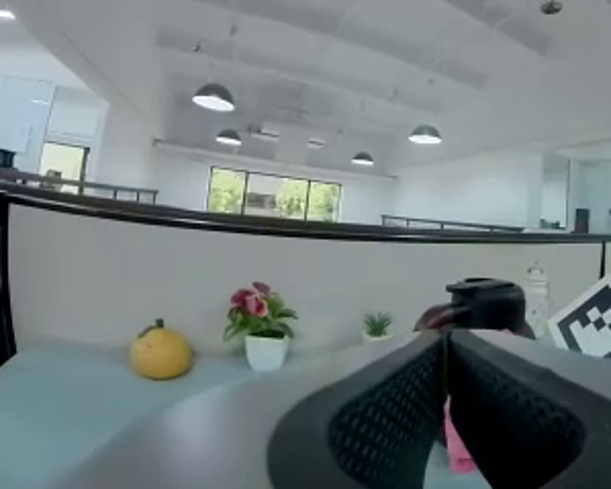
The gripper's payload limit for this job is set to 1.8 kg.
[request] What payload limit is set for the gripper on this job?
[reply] The gripper's payload limit is 1.8 kg.
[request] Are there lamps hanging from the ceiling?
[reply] Yes, several hanging lamps
[request] Please estimate how far the spot at (487,303) lies from the surface at (538,35).
[reply] Around 4.59 metres
[request] What's the z-distance of the surface at (526,211) from the camera?
[reply] Around 3.82 metres
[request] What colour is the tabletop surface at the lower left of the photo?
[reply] Pale blue
[request] What's the camera's distance to the surface at (466,35)?
[reply] Around 3.15 metres
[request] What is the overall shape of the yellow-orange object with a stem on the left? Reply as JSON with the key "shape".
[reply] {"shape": "round"}
[request] Does the gap between the lens and the spot at (487,303) exceed 0.5 metres? Answer yes or no.
[reply] No
